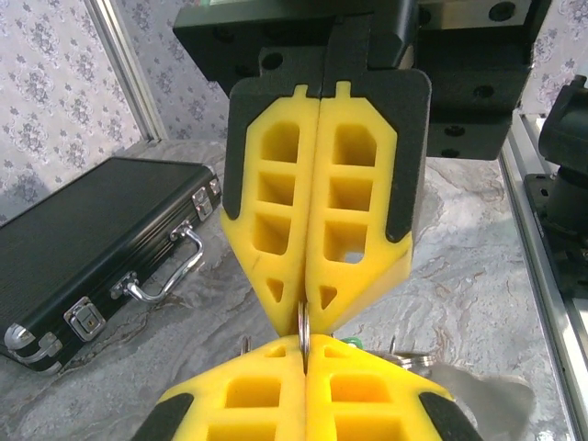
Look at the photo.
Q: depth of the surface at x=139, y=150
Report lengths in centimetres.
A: roughly 77.3 centimetres
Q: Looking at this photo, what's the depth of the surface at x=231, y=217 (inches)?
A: roughly 3.9 inches
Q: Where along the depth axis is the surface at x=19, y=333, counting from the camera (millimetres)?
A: roughly 297 millimetres
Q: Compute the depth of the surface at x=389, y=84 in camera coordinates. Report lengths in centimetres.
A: roughly 8.7 centimetres
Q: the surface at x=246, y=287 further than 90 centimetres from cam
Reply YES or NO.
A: NO
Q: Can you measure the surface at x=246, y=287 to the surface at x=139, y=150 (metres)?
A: roughly 0.530 metres
